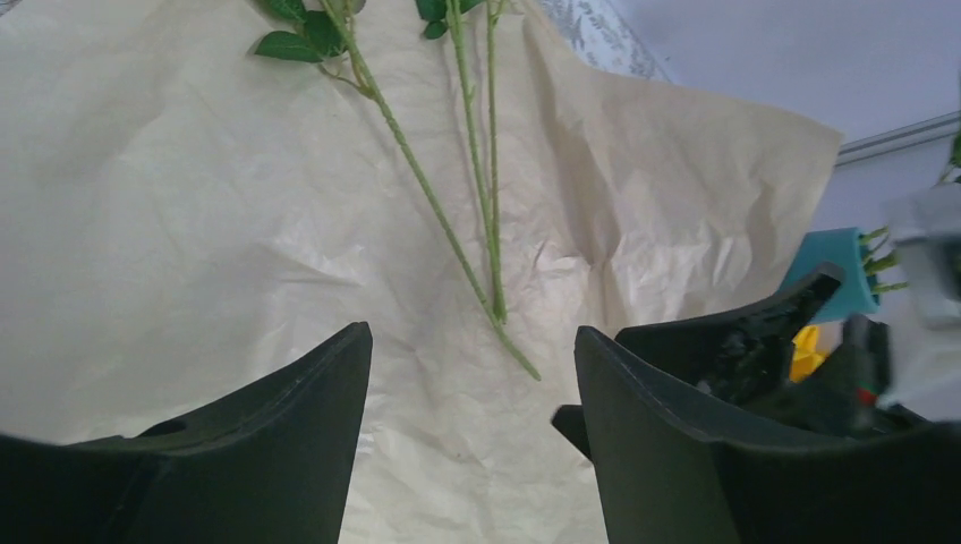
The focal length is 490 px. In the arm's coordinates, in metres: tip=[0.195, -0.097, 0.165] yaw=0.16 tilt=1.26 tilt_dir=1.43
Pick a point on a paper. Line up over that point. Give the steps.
Paper: pixel (218, 226)
Going straight down, the gripper lands at: (281, 368)
Gap right in the picture: about -0.040 m
Gap up in the picture: about 0.070 m
Picture right, in the arm's axes = (cos(yaw), sin(yaw)) = (cos(0.16), sin(0.16)) = (0.987, 0.159)
Picture up, in the arm's axes = (-sin(yaw), cos(yaw)) = (-0.159, 0.987)
Move = gap right * picture right + gap up * picture up = -0.040 * (0.987, 0.159) + 0.070 * (-0.159, 0.987) = (-0.051, 0.063) m
New position = tip + move = (0.195, -0.097) + (-0.051, 0.063) = (0.144, -0.034) m
Length of the move = sqrt((-0.051)^2 + 0.063^2) = 0.081 m
Lined up before the move (within 0.02 m)? 0.081 >= 0.02, so no
